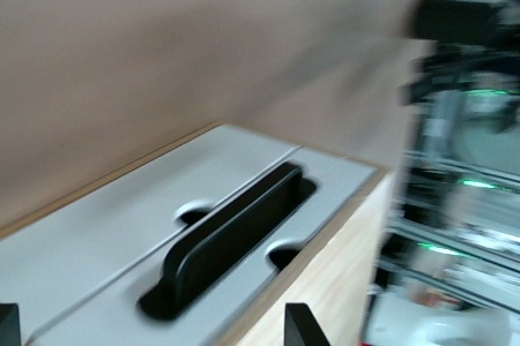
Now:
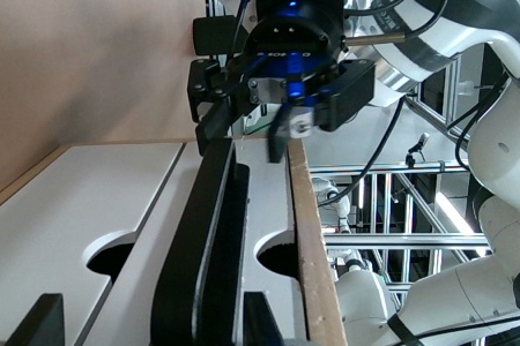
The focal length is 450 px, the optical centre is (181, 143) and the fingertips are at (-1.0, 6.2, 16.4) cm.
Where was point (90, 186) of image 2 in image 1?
[216, 159]
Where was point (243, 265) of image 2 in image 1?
[252, 252]
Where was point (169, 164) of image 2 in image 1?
[272, 162]
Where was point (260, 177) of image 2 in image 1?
[324, 196]
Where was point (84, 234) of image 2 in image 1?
[190, 194]
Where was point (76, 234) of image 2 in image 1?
[186, 192]
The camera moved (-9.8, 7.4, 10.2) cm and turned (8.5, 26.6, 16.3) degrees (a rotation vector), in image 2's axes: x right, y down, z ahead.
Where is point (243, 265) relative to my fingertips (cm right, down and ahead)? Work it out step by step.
In image 1: (252, 252)
Lens distortion: small
With the camera's turn undone = (252, 252) rotated by (-8.5, -26.6, -16.3) degrees = (80, 334)
Disparity in x = 80 − 243 = -163 px
Pixels from centre = 80 − 181 = -101 px
Depth = (focal length × move right − pixels from centre × move ahead) ÷ disparity = (450 × (-9.8) − (-101) × 10.2) ÷ (-163) = (-4410 − (-1030.2)) ÷ (-163) = -3379.8 ÷ (-163) = 20.7 cm
Right of the camera = (x − centre x) × depth ÷ focal length = (243 − 181) × 20.7 ÷ 450 = 2.9 cm
Down from the camera = (y − centre y) × depth ÷ focal length = (265 − 143) × 20.7 ÷ 450 = 5.6 cm
From the fingertips = (right, down, depth) − fingertips = (2.9, 5.6, 20.7) − (-1.0, 6.2, 16.4) = (3.9, -0.6, 4.3) cm
If I closed now, would that point be between the fingertips? no
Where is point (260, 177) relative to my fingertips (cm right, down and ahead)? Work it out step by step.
In image 1: (324, 196)
Lens distortion: small
With the camera's turn undone = (324, 196) rotated by (-8.5, -26.6, -16.3) degrees = (132, 249)
Disparity in x = 132 − 260 = -128 px
Pixels from centre = 132 − 181 = -49 px
Depth = (focal length × move right − pixels from centre × move ahead) ÷ disparity = (450 × (-9.8) − (-49) × 10.2) ÷ (-128) = (-4410 − (-499.8)) ÷ (-128) = -3910.2 ÷ (-128) = 30.5 cm
Right of the camera = (x − centre x) × depth ÷ focal length = (260 − 181) × 30.5 ÷ 450 = 5.4 cm
Down from the camera = (y − centre y) × depth ÷ focal length = (177 − 143) × 30.5 ÷ 450 = 2.3 cm
From the fingertips = (right, down, depth) − fingertips = (5.4, 2.3, 30.5) − (-1.0, 6.2, 16.4) = (6.4, -3.9, 14.1) cm
If I closed now, would that point be between the fingertips? no
